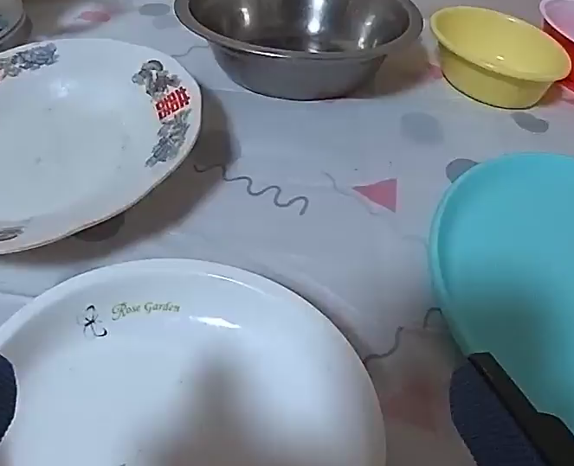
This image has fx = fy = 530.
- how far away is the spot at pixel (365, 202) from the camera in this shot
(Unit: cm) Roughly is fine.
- 29 centimeters
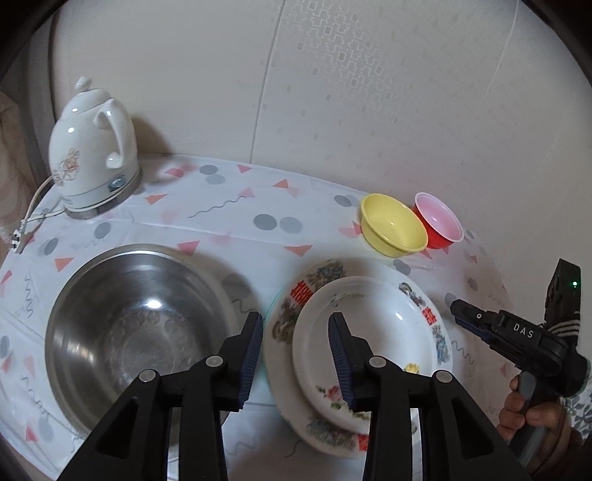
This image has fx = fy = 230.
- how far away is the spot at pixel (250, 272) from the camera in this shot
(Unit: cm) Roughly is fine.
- 24 centimeters
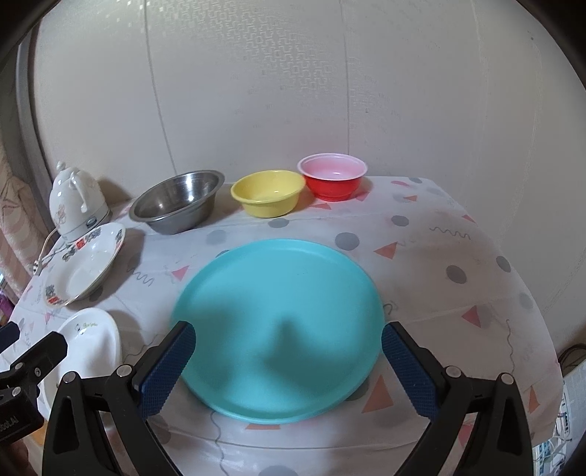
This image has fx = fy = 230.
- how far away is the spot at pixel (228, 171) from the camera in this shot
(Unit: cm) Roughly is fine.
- 47 centimeters
